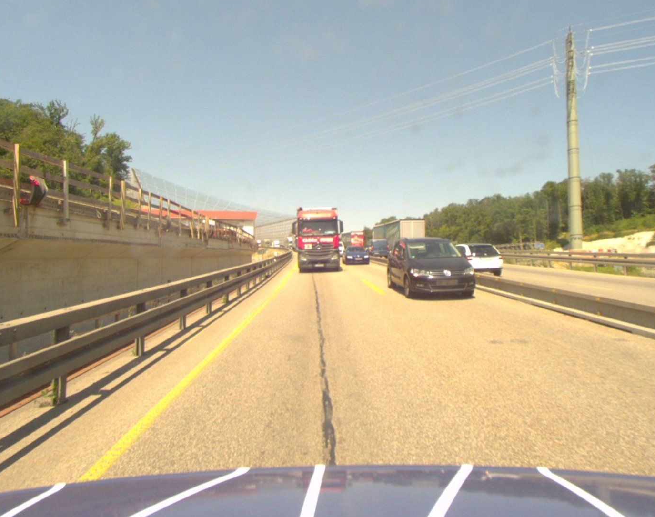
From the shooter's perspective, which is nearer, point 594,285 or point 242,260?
point 594,285

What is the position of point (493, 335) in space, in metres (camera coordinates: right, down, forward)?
(2.87, 1.34, 7.64)

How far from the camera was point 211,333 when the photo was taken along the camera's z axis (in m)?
8.61

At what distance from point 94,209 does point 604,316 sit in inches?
569

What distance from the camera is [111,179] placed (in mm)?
14700

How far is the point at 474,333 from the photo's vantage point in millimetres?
7879

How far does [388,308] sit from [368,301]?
150 cm

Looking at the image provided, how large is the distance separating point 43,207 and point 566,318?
42.2ft

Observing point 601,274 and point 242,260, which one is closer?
point 601,274

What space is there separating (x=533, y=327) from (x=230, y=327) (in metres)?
6.04

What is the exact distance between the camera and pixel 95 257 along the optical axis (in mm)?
15716

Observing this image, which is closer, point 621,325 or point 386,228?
point 621,325

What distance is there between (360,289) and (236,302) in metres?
4.80

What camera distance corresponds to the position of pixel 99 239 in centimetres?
1445

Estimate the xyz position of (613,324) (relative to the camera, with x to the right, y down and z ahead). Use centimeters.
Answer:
(478, 110, 739)

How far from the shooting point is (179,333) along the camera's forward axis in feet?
27.5

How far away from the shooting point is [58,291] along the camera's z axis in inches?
545

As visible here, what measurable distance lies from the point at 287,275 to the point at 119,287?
885 cm

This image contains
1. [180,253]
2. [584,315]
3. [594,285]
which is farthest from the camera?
[180,253]

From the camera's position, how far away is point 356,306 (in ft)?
37.9

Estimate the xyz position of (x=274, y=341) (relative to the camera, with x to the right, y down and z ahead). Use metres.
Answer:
(-0.97, 1.47, 7.76)

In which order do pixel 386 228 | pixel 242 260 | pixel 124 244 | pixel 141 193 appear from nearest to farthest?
pixel 124 244 → pixel 141 193 → pixel 386 228 → pixel 242 260

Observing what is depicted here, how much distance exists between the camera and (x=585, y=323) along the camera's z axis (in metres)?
8.01
